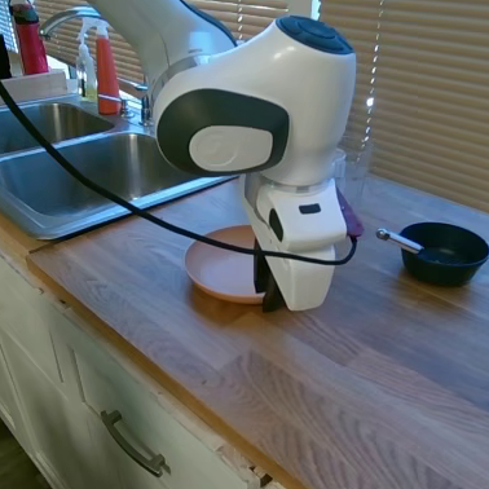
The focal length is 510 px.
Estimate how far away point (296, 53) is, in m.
0.397
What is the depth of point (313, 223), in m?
0.476
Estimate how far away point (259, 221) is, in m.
0.581
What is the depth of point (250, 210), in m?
0.610
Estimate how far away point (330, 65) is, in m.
0.404
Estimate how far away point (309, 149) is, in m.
0.450
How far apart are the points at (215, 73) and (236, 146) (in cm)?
5.9
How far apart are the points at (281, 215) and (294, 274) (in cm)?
5.8
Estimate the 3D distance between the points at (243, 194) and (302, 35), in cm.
25.4
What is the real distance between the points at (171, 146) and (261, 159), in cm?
7.6
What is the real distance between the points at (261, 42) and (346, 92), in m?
0.081
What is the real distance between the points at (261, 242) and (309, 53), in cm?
23.5
